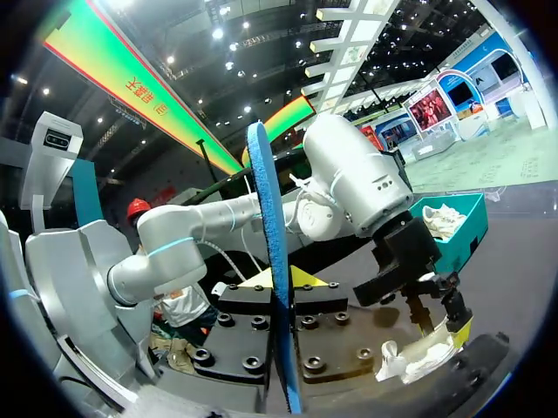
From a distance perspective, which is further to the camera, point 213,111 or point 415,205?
point 213,111

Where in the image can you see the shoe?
(423,355)

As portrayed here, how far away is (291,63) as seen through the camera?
521.9 cm

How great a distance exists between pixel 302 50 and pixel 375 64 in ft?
12.16

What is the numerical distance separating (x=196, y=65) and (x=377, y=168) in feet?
19.94

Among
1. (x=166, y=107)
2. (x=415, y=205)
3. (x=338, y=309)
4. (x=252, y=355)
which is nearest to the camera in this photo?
(x=252, y=355)

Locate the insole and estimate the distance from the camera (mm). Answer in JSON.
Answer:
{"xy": [278, 259], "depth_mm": 87}

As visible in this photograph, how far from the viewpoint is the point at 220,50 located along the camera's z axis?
3818 millimetres

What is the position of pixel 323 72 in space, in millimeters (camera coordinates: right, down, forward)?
(1548, -4872, 5708)

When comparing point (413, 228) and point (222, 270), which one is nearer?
point (413, 228)

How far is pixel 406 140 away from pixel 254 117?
20.918ft

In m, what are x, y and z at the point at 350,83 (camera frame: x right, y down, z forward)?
(2.951, -5.124, 6.505)

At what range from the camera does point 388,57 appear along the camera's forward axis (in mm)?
5368

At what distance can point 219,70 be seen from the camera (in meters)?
4.44

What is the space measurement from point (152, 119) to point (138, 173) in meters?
2.76

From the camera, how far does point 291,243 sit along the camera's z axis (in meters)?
2.65

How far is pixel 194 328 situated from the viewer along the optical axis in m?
1.02

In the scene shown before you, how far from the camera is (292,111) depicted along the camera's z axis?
6.55 m

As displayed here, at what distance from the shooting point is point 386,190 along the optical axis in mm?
189
